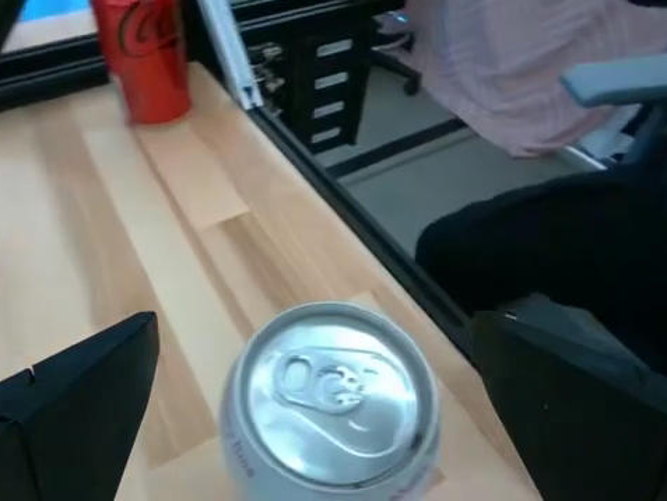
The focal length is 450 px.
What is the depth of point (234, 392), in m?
0.134
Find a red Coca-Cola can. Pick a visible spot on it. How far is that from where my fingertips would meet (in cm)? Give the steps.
Where the fingertips would meet: at (315, 333), depth ≈ 11.0 cm
Red Coca-Cola can: at (137, 20), depth ≈ 32.9 cm
Forward = object depth - fingertip depth = 32.9 - 11.0 = 21.9 cm
Right of the fingertips ≈ -10.9 cm
Down from the fingertips ≈ -19.0 cm
Straight-line distance = √(forward² + right² + down²) = √(21.9² + (-10.9)² + (-19.0)²) = 31.0 cm
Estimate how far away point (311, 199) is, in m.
0.352
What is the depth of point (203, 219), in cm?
34.3
